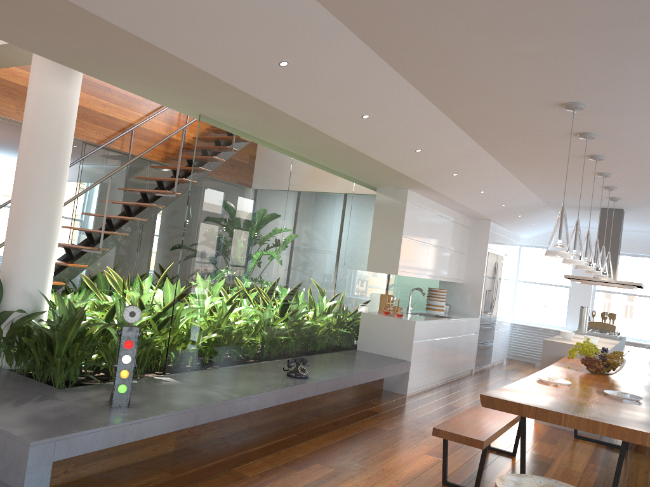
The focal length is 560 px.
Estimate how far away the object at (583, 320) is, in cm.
725.0
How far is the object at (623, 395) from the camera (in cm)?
356.3
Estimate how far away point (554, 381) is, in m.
3.813
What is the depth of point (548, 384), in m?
3.708
